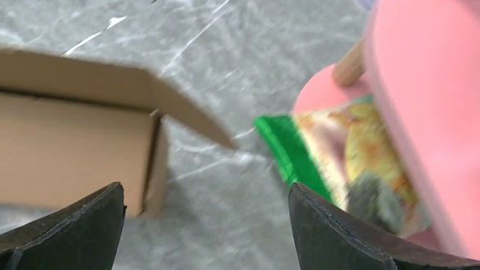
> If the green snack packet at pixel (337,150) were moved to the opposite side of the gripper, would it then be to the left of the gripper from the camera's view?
yes
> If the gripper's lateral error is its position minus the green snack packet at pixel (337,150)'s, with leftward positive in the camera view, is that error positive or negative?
positive
